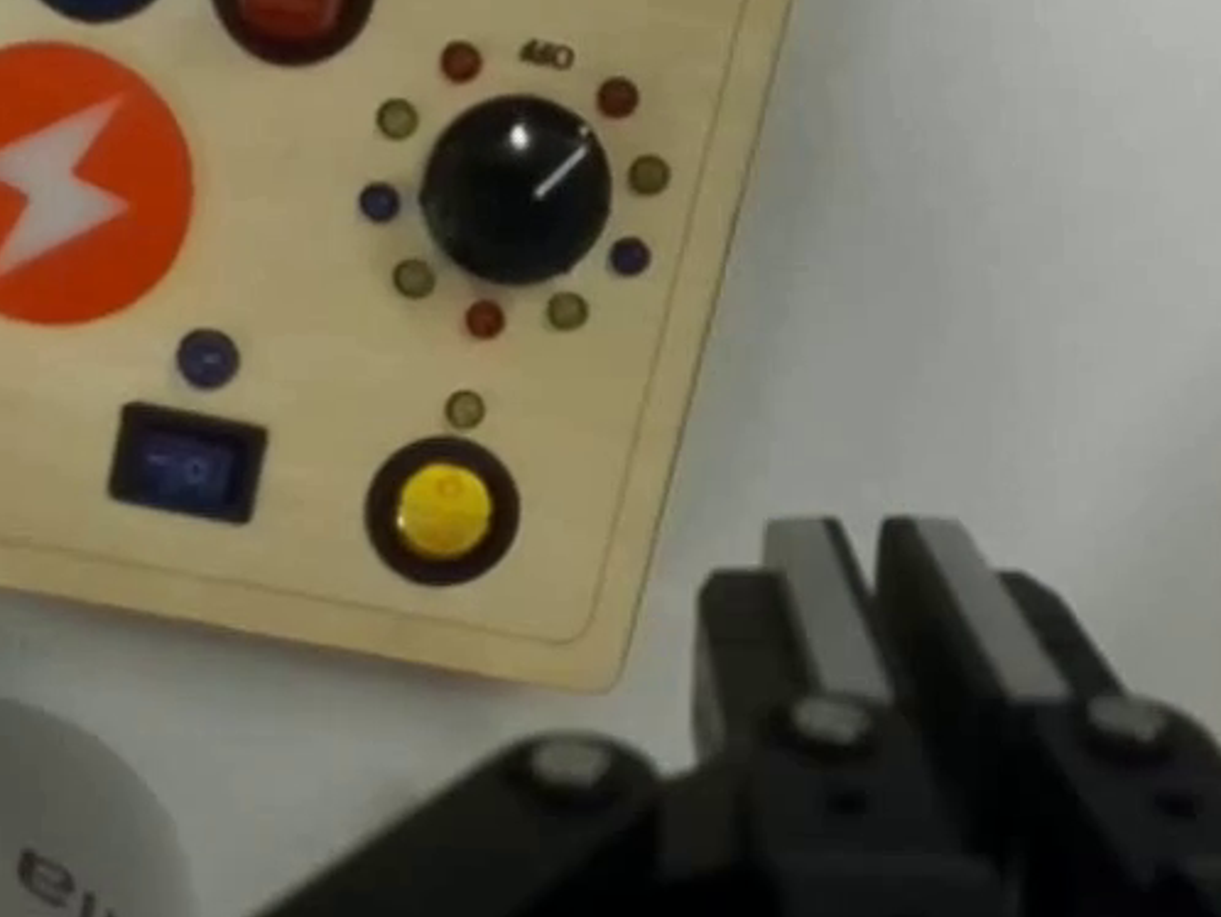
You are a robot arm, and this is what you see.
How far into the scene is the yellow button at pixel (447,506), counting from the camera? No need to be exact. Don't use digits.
Twenty-seven centimetres.
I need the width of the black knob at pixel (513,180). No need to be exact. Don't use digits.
Three centimetres.
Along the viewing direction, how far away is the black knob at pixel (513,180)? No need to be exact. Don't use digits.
Twenty-five centimetres.
